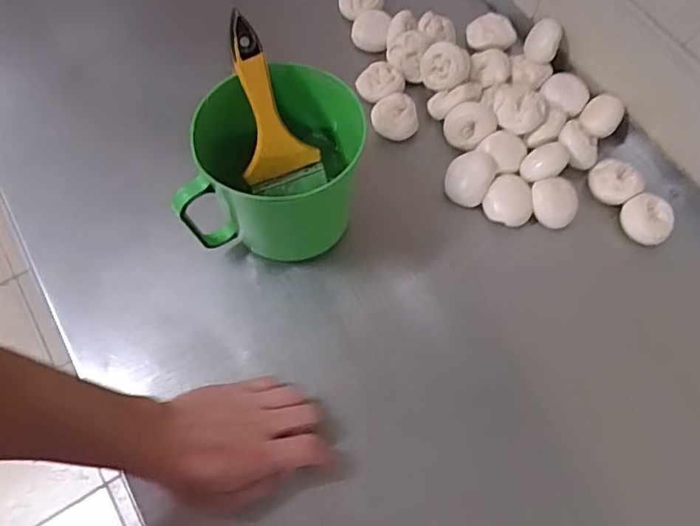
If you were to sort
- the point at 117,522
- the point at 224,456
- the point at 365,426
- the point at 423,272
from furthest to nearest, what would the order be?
the point at 117,522 > the point at 423,272 > the point at 365,426 > the point at 224,456

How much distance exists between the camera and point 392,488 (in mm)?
498

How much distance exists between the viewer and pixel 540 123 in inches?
24.38

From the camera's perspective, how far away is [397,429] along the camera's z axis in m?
0.52

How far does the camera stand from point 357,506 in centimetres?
49.2

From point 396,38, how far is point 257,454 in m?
0.49

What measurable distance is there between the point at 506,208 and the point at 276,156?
0.24 m

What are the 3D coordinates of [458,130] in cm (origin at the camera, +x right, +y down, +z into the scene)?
(12.0, -14.6, 64.0)

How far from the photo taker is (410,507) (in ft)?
1.61

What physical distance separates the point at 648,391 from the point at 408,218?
32.1 centimetres

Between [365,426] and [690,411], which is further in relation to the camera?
[690,411]

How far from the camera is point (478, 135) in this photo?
0.64 meters

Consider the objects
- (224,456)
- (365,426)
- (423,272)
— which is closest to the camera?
(224,456)

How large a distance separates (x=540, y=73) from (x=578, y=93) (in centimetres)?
4.9

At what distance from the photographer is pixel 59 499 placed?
4.236 feet

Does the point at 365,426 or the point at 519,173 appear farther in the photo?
the point at 519,173

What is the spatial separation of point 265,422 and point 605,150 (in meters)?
0.48

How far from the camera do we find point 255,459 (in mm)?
462

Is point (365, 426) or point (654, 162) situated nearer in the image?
point (365, 426)

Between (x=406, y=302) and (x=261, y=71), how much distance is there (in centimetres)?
25.8

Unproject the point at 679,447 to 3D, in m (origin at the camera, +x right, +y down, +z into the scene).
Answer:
(0.355, 0.198, 0.626)

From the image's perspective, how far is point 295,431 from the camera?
1.540 ft

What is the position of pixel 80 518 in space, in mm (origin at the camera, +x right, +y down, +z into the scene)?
(-588, 559, 1270)
